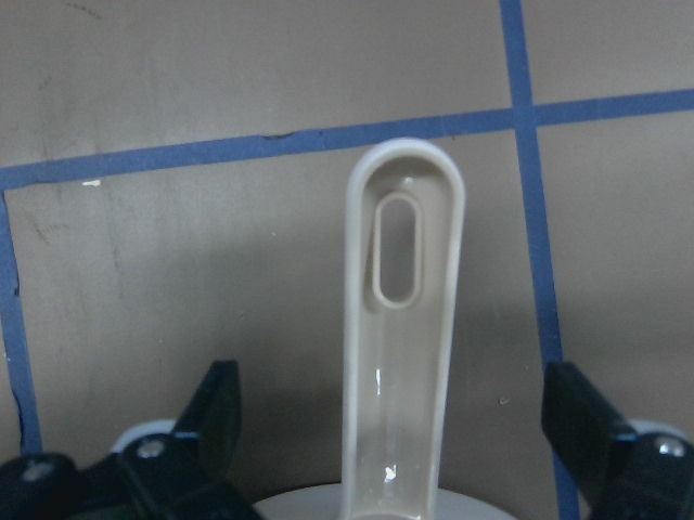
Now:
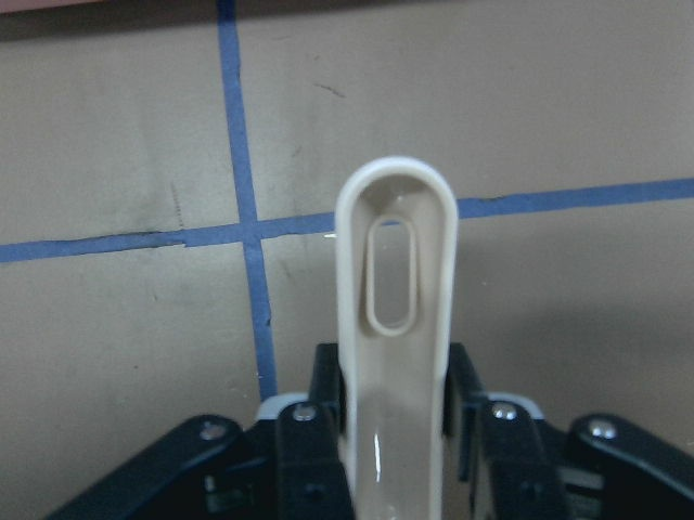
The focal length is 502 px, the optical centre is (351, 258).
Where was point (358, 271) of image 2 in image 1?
moved
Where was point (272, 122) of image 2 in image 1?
[14, 49]
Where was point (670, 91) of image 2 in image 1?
[467, 14]
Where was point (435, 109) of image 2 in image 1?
[209, 33]
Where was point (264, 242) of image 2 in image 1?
[7, 193]
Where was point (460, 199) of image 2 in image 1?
[243, 138]
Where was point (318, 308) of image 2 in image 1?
[77, 271]
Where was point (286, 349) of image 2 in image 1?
[40, 323]
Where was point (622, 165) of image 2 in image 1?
[420, 95]
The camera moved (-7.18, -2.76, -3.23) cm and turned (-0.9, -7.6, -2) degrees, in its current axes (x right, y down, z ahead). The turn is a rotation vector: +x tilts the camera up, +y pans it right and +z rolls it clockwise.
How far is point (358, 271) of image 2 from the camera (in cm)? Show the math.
Same point in image 1: it moved, so can't triangulate
Depth by eye ≈ 14.9 cm
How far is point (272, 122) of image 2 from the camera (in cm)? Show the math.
Same point in image 1: (14, 49)
Lens distortion: small
Without the rotation = (14, 49) rotated by (0.9, 7.6, 2) degrees = (108, 46)
Parallax in x = 108 − 272 = -164 px
Pixels from centre = 108 − 351 = -243 px
Depth = (focal length × move right − pixels from centre × move ahead) / parallax = (502 × (-7.18) − (-243) × (-3.23)) / (-164) = (-3604.36 − 784.89) / (-164) = -4389.25 / (-164) = 26.8 cm
